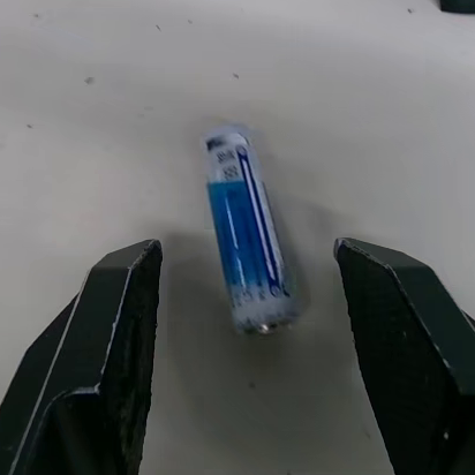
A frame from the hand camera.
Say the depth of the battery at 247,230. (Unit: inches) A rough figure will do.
4
